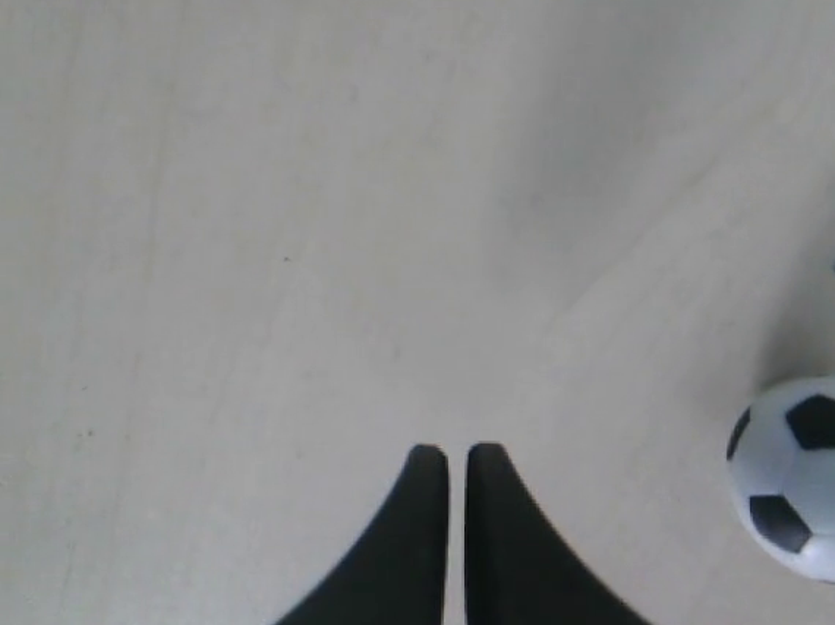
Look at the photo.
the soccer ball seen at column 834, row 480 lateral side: Right.
